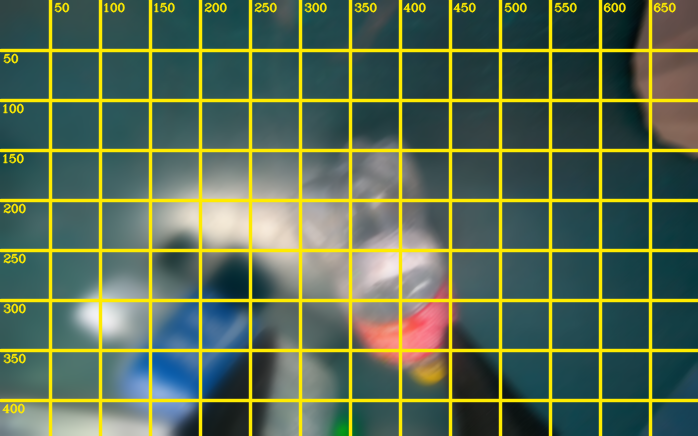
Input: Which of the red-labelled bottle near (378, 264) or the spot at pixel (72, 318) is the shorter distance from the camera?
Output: The red-labelled bottle near (378, 264).
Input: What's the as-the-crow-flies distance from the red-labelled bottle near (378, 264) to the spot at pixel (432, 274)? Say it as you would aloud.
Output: One inch.
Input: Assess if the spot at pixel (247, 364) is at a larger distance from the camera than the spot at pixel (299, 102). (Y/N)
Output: N.
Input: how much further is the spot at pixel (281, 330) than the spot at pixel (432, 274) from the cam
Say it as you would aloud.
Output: Three inches.
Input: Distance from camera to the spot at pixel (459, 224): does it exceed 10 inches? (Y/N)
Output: N.
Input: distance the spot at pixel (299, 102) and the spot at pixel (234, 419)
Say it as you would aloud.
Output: Five inches.
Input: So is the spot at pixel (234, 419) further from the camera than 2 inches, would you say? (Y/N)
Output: Y.
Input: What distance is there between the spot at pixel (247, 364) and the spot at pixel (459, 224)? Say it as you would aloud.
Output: Five inches.
